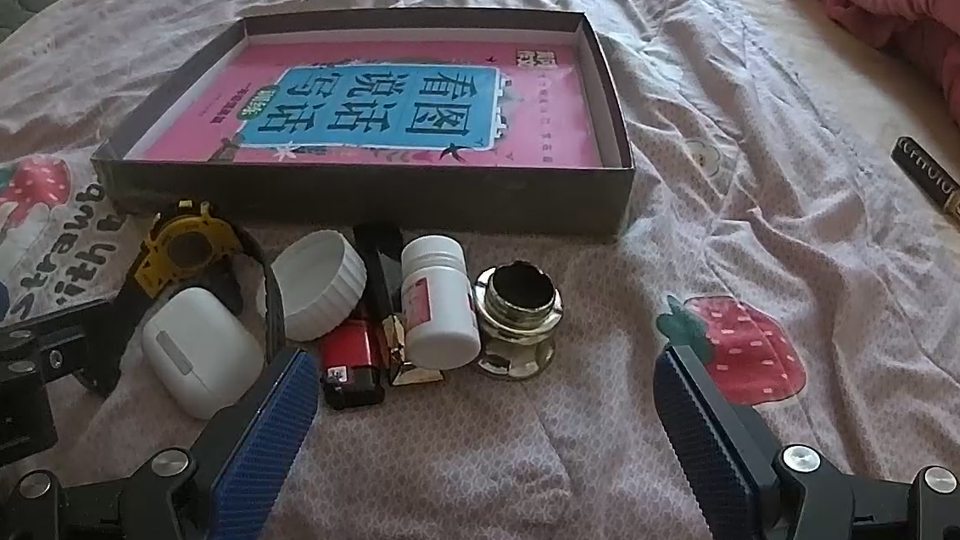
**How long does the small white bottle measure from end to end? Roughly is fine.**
Probably 0.05 m.

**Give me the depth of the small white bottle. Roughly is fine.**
Its depth is about 0.19 m.

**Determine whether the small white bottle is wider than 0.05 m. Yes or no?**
No

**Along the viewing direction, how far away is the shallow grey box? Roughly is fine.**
Looks like 0.25 m.

